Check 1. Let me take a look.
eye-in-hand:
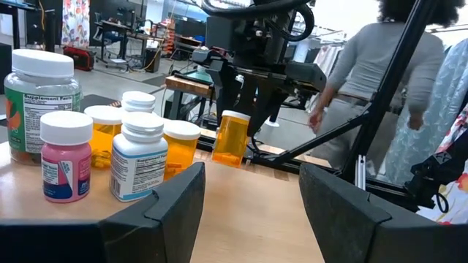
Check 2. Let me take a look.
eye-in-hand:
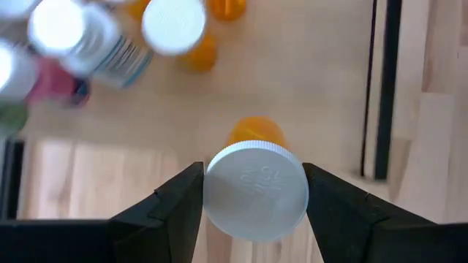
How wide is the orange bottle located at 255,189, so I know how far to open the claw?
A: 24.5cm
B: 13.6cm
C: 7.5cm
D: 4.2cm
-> D: 4.2cm
